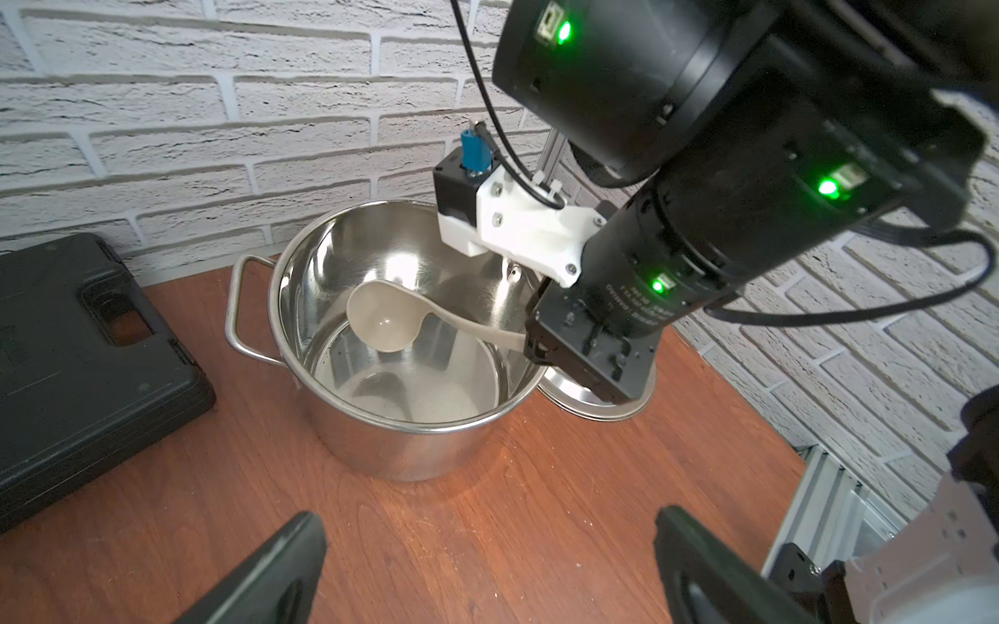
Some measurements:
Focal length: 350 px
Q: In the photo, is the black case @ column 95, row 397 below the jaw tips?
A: no
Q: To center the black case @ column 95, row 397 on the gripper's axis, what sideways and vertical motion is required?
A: 34.2cm to the left, 10.3cm down
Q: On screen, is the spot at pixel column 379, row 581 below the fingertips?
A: yes
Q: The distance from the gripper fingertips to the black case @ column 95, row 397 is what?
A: 40.0cm
